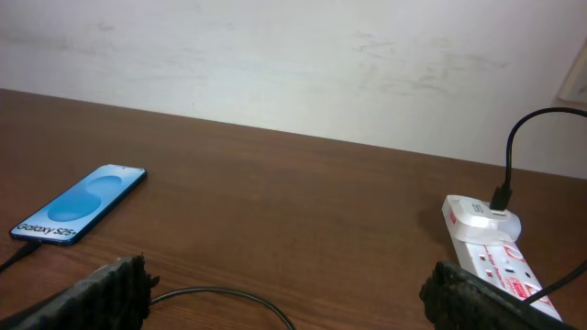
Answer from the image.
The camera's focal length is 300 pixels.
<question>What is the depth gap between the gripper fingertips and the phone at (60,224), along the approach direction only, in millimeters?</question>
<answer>203</answer>
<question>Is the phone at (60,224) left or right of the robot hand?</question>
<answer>left</answer>
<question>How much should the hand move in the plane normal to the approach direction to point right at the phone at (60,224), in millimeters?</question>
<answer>left: 264, down: 131</answer>
